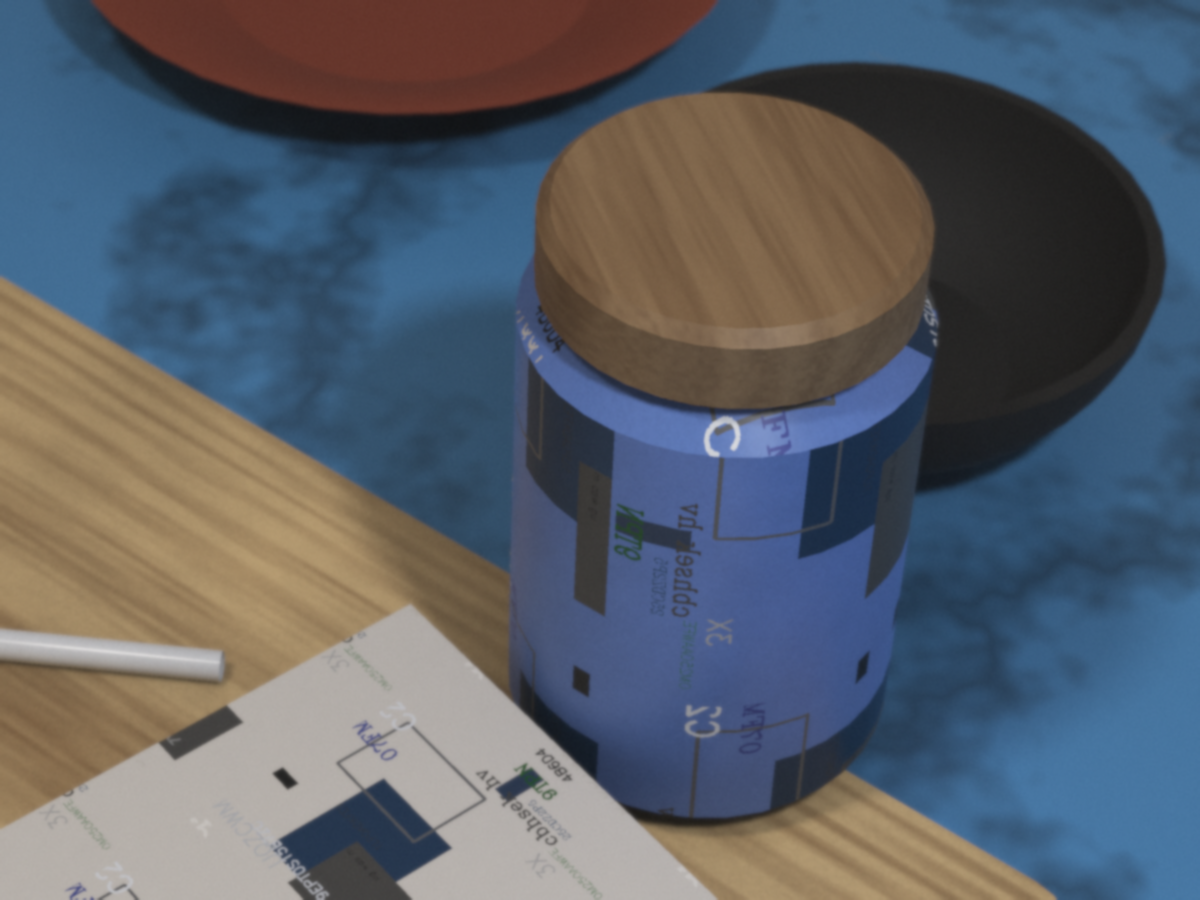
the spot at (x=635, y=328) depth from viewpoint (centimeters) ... 42.4
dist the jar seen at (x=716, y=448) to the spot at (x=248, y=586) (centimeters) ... 12.4
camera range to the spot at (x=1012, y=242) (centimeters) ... 58.2
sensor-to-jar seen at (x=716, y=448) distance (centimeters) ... 43.2
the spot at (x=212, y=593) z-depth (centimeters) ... 52.5
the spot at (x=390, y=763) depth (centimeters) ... 47.7
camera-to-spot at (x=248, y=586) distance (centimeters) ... 52.7
